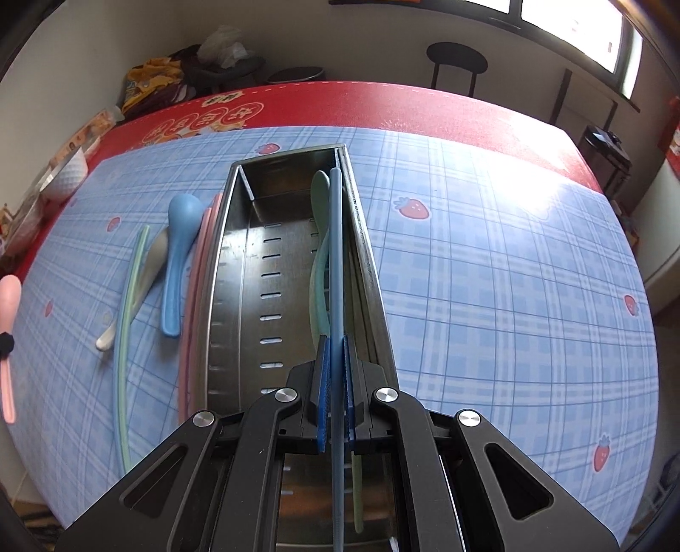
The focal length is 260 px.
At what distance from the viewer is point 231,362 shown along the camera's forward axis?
0.142 metres

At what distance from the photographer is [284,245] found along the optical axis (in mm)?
194

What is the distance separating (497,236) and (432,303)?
9.2 centimetres

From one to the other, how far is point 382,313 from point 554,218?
231mm

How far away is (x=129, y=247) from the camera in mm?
216

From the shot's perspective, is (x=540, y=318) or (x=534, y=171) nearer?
(x=540, y=318)

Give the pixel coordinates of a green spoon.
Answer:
(319, 212)

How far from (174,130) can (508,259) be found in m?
0.542

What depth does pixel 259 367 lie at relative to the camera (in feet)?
0.493

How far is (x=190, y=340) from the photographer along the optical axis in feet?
0.529

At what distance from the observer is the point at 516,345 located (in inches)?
5.61

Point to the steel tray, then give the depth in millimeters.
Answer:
[238,263], 179 millimeters

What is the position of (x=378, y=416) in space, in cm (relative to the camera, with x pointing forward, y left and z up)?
(7.3, -1.3, -4.1)

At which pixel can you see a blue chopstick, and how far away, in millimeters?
(336,263), 129 millimeters

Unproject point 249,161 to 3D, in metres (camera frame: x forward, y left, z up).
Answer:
(0.193, 0.071, 0.100)

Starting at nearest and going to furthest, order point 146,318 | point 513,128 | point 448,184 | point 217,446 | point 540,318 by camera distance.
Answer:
point 217,446 → point 540,318 → point 146,318 → point 448,184 → point 513,128

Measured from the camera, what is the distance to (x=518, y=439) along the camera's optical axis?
112 millimetres

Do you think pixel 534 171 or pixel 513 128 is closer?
pixel 534 171

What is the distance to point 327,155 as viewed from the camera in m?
0.196

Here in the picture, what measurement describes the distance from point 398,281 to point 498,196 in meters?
0.147
